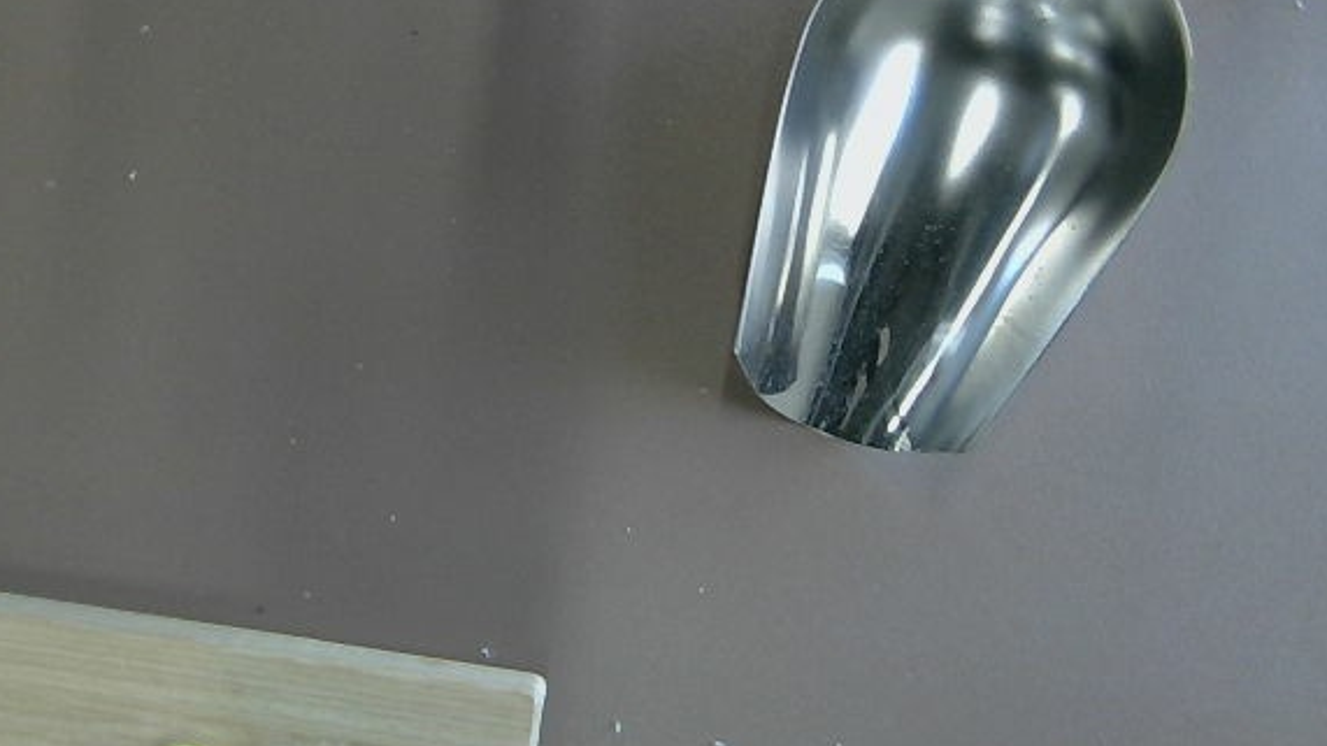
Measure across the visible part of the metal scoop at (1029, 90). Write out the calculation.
True size ≈ 9.5 cm
Endpoints: (805, 30), (1178, 130)
Size in pixels = √((1178 − 805)² + (130 − 30)²) = 386 px
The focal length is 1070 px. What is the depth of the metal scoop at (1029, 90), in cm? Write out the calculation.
Distance = focal length × true size / size in pixels = 1070 × 9.5 / 386 = 26.3 cm
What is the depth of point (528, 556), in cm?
30.7
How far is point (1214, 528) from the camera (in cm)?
30.5
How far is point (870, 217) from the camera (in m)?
0.285
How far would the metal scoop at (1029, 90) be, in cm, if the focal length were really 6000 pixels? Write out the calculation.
Distance = focal length × true size / size in pixels = 6000 × 9.5 / 386 = 147.7 cm
